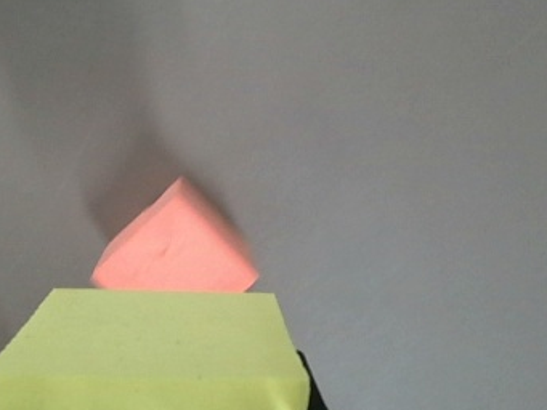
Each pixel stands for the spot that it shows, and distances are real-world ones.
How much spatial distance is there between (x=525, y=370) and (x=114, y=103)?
29.9 cm

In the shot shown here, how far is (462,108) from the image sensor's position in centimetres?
37.1

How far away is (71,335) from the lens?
0.435 ft

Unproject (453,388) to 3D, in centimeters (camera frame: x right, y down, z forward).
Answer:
(11.0, 11.3, 40.7)

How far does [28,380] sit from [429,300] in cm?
31.4

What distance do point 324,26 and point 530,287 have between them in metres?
0.20

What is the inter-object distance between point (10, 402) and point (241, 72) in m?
0.27

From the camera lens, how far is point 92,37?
0.34 meters

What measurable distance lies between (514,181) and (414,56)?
0.313 feet

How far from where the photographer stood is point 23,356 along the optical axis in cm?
12.1

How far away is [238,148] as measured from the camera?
1.182ft

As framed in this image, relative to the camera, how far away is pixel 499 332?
40.3 centimetres

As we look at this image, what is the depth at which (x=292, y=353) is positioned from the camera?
0.14m

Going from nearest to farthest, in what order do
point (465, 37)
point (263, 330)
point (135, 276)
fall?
1. point (263, 330)
2. point (135, 276)
3. point (465, 37)

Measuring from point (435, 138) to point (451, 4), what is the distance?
76mm

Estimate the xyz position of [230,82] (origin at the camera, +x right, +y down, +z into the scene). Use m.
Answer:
(-0.025, -0.070, 0.352)

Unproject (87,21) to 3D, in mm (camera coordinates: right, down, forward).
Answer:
(-104, -103, 335)

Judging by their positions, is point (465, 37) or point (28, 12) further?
point (465, 37)

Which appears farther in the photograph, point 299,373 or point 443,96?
point 443,96

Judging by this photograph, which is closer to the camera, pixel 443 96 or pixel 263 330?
pixel 263 330

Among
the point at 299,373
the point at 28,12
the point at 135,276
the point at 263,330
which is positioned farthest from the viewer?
the point at 28,12

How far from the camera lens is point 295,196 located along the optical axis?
14.59 inches

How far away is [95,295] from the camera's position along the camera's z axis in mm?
160
